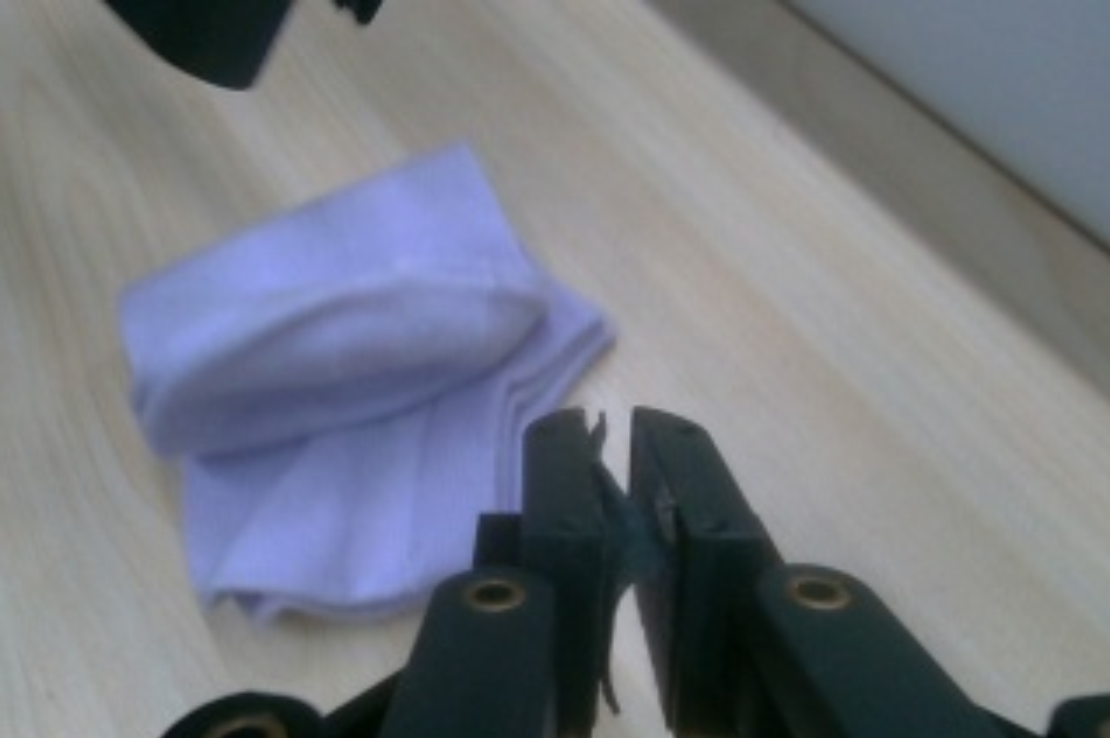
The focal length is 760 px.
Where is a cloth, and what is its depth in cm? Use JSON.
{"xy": [355, 344], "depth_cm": 14.5}
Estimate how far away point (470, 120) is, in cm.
20.8
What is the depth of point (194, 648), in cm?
14.8
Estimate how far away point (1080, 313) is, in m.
0.169
